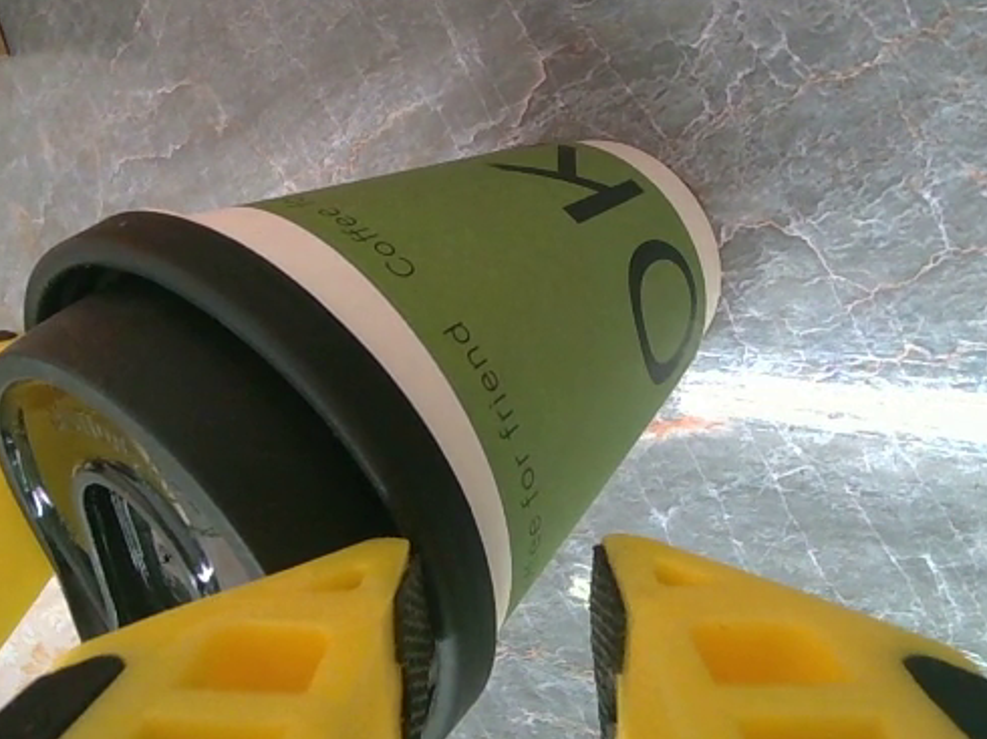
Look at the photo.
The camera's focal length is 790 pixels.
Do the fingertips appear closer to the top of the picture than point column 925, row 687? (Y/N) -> Y
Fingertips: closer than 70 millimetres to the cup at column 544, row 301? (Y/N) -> Y
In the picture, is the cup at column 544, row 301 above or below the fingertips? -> above
